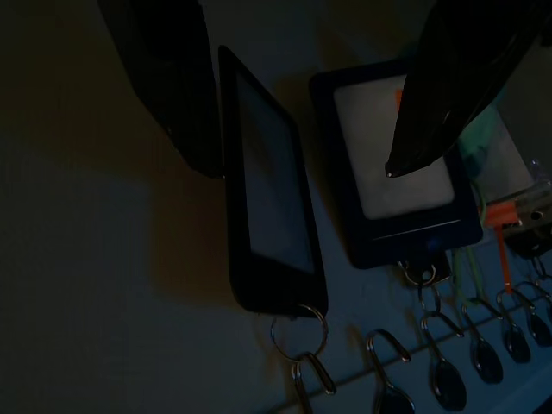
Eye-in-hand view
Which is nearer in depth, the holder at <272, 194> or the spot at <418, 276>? the holder at <272, 194>
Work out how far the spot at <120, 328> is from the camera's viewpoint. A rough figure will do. 97 mm
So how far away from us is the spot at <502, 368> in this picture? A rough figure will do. 192 mm
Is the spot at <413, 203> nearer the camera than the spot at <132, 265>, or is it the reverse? the spot at <132, 265>
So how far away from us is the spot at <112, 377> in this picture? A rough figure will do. 91 mm
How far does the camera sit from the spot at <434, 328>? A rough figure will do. 174 mm
